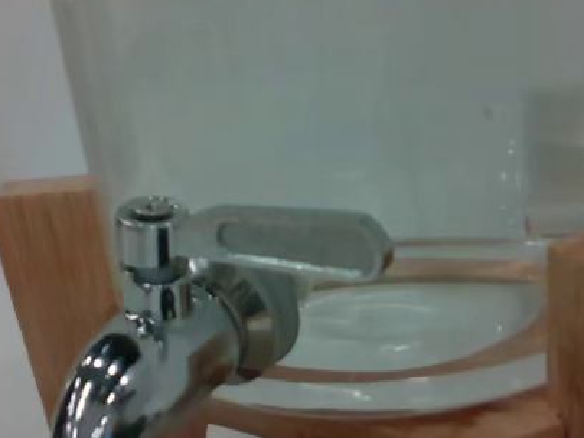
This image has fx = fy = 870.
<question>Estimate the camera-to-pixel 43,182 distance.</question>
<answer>26.4 centimeters</answer>
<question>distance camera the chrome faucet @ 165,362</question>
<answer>17.2 centimeters</answer>
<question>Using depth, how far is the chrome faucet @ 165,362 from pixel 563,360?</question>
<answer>8.6 centimeters</answer>
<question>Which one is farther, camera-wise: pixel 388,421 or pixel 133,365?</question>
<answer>pixel 388,421</answer>
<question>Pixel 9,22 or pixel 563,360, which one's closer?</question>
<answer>pixel 563,360</answer>
